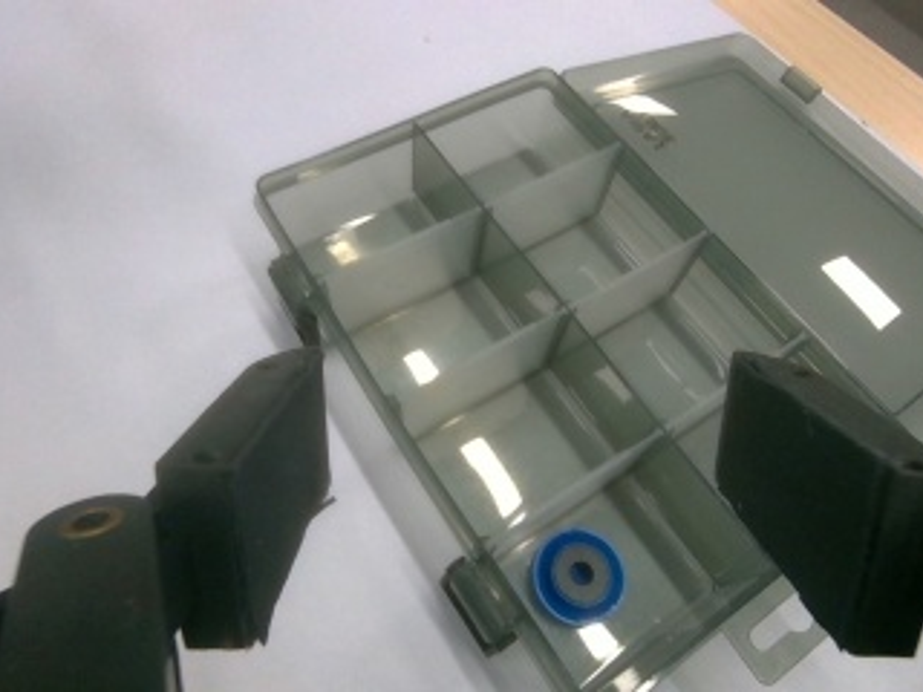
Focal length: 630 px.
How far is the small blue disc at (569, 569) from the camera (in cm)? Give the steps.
Actual size: about 2.8 cm
Edge pixels: (545, 544), (612, 612)
Size in pixels = sqrt((612 - 545)^2 + (612 - 544)^2) = 95 px
Depth = focal length * actual size / size in pixels = 630 * 2.8 / 95 = 18.6 cm
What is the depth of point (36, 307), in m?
0.231
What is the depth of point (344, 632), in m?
0.188
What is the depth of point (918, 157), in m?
0.327
